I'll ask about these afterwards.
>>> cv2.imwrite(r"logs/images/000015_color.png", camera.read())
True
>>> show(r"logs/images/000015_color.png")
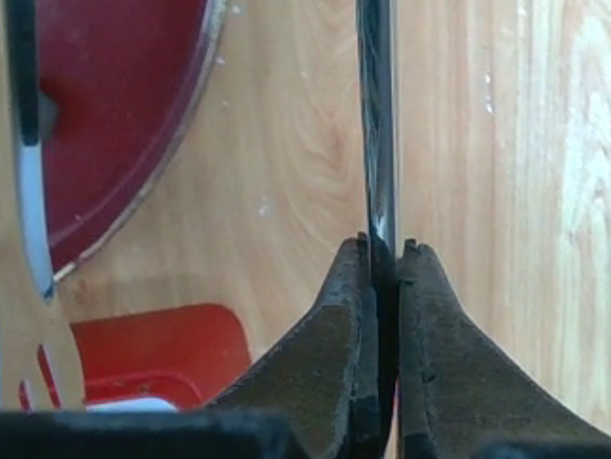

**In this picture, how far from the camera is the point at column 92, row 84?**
Estimated at 286 millimeters.

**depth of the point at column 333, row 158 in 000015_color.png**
The camera is 285 millimeters from the point at column 333, row 158 in 000015_color.png.

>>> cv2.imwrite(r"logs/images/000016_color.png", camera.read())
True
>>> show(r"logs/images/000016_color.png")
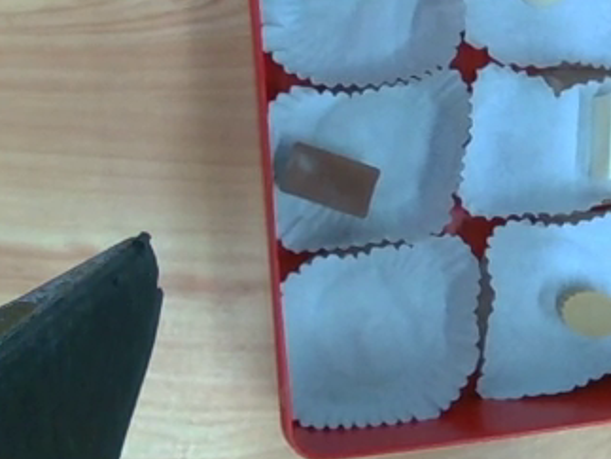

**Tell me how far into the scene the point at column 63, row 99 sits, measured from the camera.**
About 336 millimeters from the camera.

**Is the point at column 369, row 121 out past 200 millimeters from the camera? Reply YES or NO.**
YES

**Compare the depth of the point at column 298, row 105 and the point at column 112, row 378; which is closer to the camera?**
It's the point at column 112, row 378.

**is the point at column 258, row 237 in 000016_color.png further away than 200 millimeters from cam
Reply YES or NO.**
YES

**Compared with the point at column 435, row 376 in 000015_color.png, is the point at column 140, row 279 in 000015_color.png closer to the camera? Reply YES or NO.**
NO

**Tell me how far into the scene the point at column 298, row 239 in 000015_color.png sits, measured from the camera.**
That's 296 millimeters.

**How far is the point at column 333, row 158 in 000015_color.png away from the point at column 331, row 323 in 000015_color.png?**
About 185 millimeters apart.

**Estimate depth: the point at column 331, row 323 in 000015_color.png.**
Somewhere near 104 millimeters.

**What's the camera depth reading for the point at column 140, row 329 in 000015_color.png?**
298 millimeters.

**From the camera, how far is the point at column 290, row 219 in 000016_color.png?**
I'd estimate 331 millimeters.

